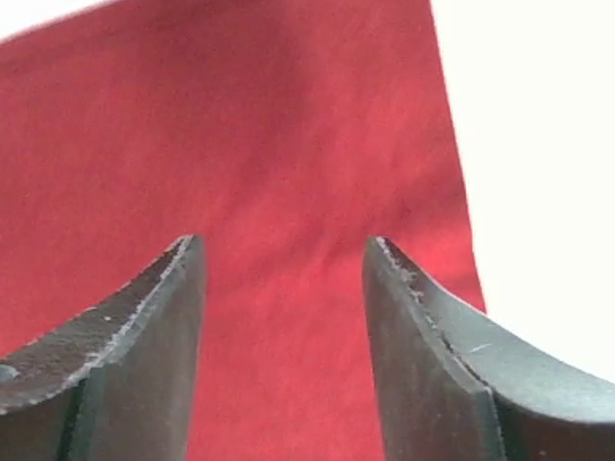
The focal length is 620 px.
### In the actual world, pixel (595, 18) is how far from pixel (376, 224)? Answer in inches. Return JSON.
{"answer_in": 3.8}

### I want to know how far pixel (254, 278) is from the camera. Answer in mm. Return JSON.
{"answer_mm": 222}

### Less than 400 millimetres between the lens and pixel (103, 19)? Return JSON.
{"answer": true}

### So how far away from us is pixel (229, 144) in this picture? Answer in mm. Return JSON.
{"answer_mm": 205}

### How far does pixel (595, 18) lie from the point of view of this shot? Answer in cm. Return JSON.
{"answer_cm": 19.8}

